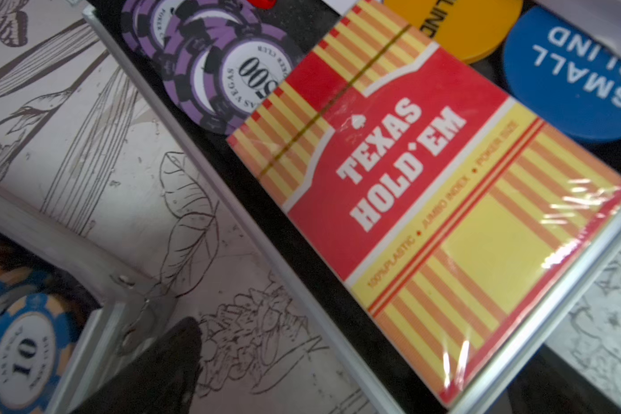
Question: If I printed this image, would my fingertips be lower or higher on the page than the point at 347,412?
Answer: higher

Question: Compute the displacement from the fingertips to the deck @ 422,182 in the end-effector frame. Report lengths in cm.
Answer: right 1.9, then up 4.8, then forward 0.9

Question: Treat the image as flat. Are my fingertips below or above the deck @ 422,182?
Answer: below

